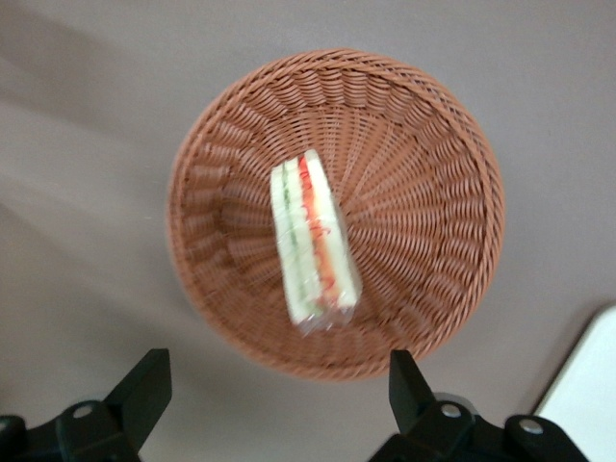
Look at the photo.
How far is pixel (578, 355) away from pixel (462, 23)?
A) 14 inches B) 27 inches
A

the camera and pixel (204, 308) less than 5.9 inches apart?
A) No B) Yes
A

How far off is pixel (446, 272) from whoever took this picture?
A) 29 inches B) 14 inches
B

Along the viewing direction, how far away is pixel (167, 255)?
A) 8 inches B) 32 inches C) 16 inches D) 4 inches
C

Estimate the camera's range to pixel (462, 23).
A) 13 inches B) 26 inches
A

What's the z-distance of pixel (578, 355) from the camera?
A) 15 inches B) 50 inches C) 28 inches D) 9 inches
A

